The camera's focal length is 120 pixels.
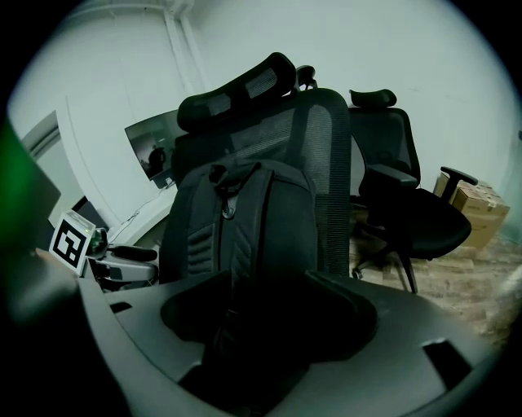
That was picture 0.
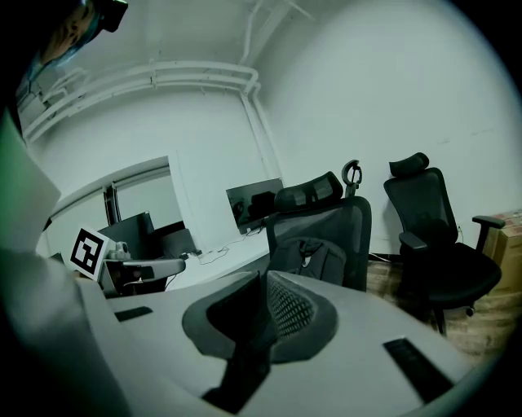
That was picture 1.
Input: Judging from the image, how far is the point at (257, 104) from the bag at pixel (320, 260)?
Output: about 98.4 inches
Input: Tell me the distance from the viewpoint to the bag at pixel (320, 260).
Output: about 16.8 inches
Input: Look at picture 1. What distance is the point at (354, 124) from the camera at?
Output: about 37.5 inches
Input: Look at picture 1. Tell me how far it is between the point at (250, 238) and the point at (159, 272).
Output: about 38.8 inches
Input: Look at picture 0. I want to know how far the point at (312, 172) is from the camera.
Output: about 9.2 inches
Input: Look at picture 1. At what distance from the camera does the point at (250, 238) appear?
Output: about 43.9 inches
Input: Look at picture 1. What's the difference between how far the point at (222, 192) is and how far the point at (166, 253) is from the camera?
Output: about 21.1 inches
